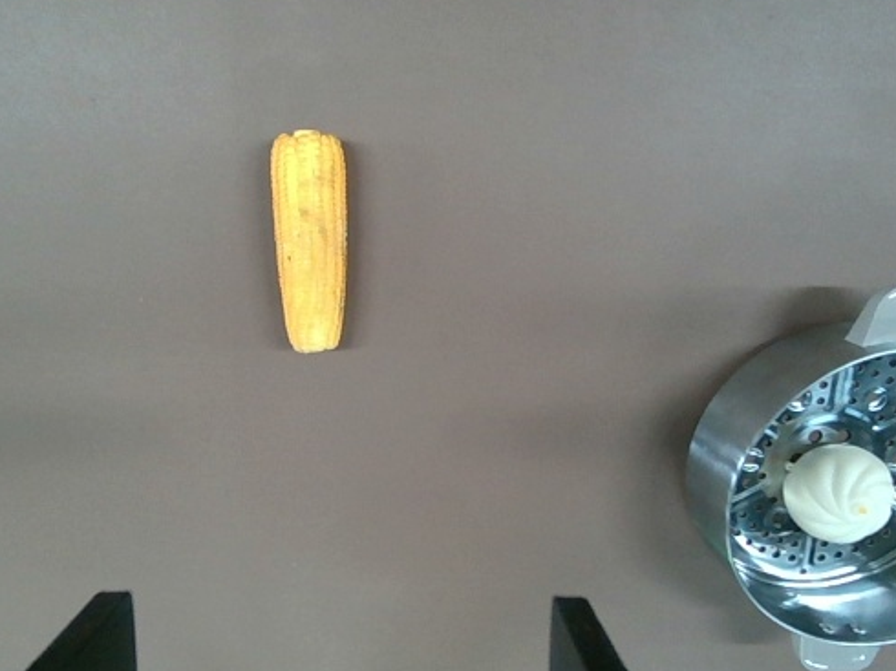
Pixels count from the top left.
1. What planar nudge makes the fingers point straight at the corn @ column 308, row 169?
left: 45 millimetres, up: 147 millimetres
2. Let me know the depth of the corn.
472 millimetres
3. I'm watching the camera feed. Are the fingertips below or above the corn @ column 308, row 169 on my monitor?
below
